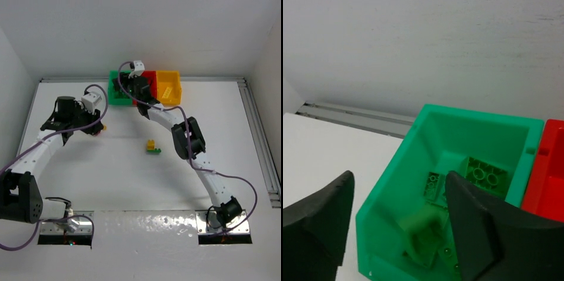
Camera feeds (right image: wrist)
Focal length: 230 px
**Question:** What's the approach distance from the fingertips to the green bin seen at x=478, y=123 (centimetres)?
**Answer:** That'd be 8.2 centimetres.

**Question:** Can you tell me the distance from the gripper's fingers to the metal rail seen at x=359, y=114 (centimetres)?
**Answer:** 33.6 centimetres away.

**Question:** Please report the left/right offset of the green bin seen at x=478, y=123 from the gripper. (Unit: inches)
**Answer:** Approximately 3.0 inches right.

